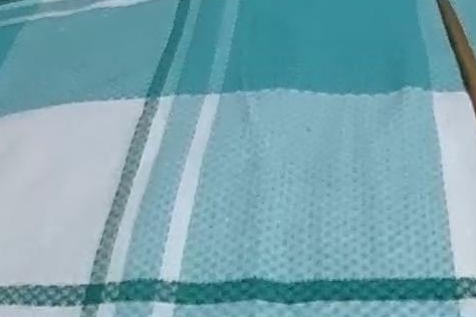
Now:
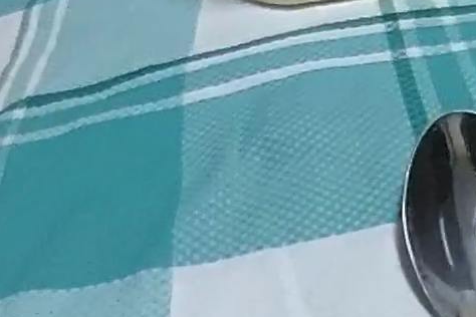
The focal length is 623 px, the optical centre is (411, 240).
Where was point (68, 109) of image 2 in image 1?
out of view
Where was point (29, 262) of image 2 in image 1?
[282, 69]
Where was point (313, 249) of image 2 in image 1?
out of view
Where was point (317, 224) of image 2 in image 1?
out of view
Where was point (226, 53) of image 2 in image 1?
out of view
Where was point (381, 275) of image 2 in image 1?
out of view
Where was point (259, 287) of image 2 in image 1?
out of view
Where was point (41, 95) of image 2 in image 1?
out of view
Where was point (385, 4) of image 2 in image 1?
out of view
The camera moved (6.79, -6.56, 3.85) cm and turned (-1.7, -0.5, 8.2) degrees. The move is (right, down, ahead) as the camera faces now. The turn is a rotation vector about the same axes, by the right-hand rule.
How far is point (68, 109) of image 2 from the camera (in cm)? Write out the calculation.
Same point in image 1: out of view, so can't triangulate
Depth by eye ≈ 20.9 cm
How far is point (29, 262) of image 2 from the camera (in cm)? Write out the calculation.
Same point in image 1: (282, 69)
Lens distortion: too large to triangulate
Depth by eye ≈ 16.8 cm
